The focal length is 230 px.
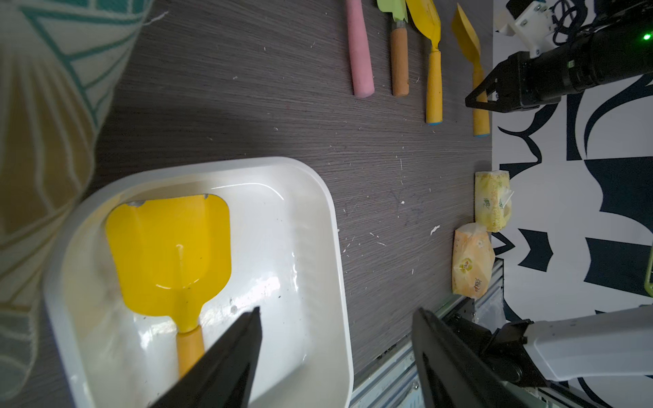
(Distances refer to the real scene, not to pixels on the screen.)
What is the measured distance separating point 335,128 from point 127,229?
0.21 metres

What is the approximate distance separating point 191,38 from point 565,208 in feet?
2.55

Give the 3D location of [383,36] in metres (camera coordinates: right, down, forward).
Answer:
(0.075, -0.216, 0.325)

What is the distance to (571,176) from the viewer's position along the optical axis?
528 millimetres

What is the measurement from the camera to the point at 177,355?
0.598ft

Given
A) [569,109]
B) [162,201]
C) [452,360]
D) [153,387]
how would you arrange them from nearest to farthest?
[452,360] → [162,201] → [153,387] → [569,109]

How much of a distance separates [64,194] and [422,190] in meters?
0.41

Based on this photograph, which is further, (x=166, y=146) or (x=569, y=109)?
(x=569, y=109)

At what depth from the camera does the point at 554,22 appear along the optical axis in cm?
50.1

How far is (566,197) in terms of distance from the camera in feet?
1.77

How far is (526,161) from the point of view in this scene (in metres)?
0.58

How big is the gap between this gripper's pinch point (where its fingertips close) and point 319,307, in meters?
0.14

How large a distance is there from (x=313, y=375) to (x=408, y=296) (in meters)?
0.21

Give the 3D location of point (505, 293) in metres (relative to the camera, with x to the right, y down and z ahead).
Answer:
(0.515, 0.265, 0.671)

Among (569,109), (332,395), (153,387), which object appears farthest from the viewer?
(569,109)

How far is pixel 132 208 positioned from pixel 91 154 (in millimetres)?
45

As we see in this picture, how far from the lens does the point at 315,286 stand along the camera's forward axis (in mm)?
225

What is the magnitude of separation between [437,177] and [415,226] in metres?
0.11

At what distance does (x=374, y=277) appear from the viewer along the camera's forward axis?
1.086 feet

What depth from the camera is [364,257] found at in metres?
0.32

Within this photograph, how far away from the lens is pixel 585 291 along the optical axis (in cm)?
54.0

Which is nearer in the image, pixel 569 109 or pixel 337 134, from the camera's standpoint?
pixel 337 134

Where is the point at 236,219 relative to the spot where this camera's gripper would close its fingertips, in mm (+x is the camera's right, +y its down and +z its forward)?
(-85, -32, 111)

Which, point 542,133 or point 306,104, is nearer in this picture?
point 306,104

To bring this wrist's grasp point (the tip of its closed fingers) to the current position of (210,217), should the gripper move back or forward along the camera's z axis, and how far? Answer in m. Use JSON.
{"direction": "forward", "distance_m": 0.071}

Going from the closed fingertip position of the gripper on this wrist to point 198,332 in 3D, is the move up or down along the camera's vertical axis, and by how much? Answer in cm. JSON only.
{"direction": "down", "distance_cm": 4.5}

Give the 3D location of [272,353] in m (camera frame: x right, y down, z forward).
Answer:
(-0.060, 0.150, 0.235)
